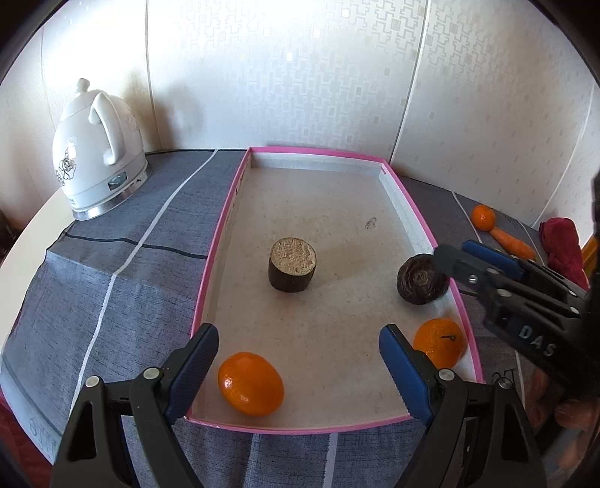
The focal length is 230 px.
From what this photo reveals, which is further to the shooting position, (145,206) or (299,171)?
(299,171)

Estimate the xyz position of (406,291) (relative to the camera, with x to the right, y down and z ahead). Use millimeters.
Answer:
(85, 23, 167)

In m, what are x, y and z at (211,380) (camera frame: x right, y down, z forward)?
(-0.056, 0.075, 0.126)

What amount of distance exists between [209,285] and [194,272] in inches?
1.61

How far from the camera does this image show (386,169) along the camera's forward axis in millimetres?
270

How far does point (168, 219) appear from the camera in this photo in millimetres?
216

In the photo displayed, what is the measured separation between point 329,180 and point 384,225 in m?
0.095

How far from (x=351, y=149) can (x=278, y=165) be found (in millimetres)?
111

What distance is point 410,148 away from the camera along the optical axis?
28.0cm

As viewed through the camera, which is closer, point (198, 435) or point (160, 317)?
point (198, 435)

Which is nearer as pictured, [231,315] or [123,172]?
[231,315]

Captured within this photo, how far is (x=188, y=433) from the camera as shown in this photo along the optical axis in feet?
0.332

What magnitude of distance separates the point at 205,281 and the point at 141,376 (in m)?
0.085

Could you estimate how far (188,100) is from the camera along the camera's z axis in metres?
0.256

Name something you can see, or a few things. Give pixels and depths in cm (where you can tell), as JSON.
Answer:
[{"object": "dark round fruit", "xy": [421, 277], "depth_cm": 16.5}, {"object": "brown cut cylinder", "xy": [293, 268], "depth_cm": 15.7}, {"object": "red cloth", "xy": [563, 244]}, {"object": "pink-rimmed tray", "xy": [221, 240], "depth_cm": 17.8}, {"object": "white kettle", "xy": [98, 149]}]

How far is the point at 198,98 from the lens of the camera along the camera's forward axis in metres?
0.256

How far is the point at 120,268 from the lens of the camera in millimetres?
166

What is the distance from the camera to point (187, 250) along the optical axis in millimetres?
193
